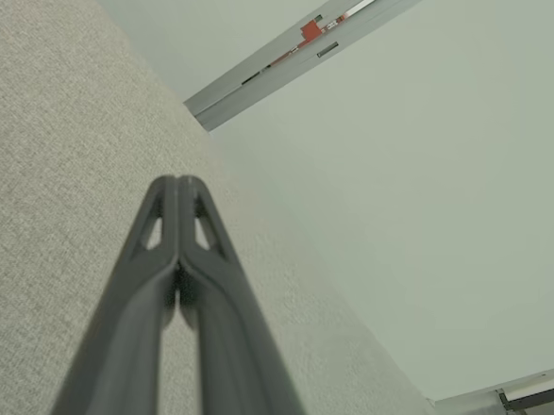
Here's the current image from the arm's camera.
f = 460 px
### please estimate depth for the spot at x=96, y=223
0.236 m

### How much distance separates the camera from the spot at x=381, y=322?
1.112 m

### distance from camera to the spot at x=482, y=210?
0.937 m

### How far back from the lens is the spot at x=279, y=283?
0.416 m

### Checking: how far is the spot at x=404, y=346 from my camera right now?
1.168 m

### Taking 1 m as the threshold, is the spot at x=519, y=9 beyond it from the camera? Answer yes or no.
no

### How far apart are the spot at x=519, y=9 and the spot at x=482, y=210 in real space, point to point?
0.357 m

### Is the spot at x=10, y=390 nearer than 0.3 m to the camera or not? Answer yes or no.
yes

